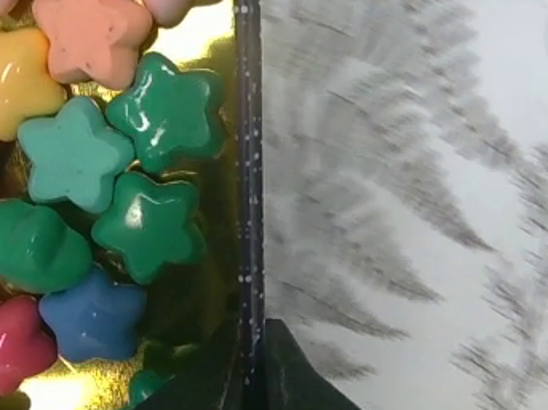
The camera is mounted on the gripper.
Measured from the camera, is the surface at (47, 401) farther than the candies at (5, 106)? Yes
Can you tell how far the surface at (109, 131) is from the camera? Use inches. Roughly 4.9in from the viewpoint.
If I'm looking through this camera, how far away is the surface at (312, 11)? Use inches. Roughly 5.7in.
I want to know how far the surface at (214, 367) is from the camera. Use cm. Roughly 10.7cm from the viewpoint.
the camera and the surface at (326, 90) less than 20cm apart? Yes
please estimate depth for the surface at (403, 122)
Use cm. 15.1cm from the camera.
